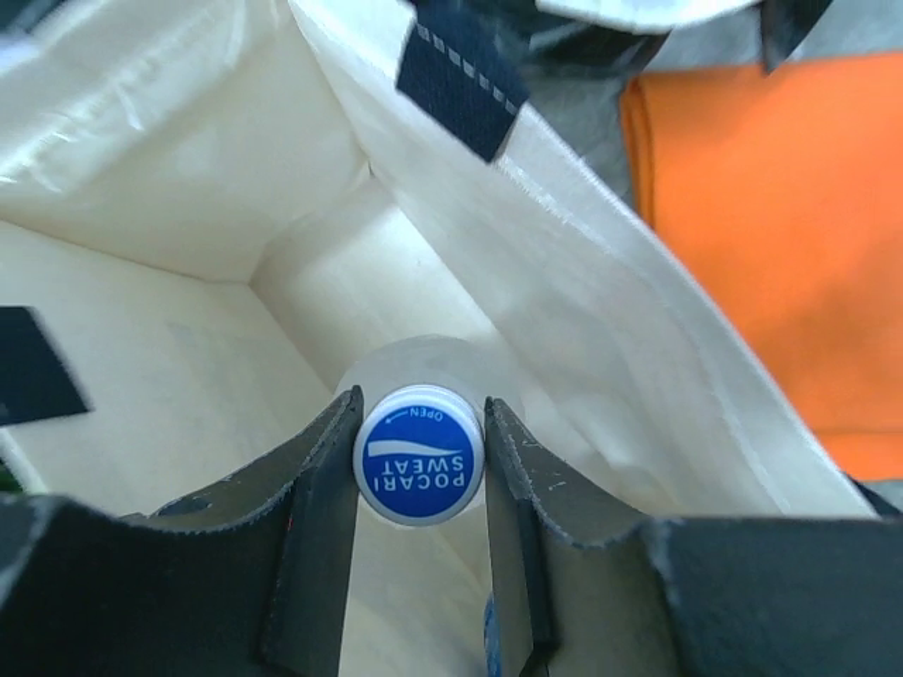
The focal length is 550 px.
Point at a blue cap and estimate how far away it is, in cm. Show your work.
Pixel: (418, 444)
Opposite edges: (419, 385), (419, 525)
Size in the image = 525 - 385 = 140 px
True size: about 3.1 cm
Depth = focal length * true size / size in the image = 550 * 3.1 / 140 = 12.2 cm
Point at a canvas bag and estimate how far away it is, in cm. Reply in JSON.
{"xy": [236, 215], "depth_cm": 29.9}
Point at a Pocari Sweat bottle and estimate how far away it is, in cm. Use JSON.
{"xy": [428, 387], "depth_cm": 12.5}
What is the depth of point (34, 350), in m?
0.159
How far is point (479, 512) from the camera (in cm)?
38.6
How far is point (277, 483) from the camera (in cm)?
8.5
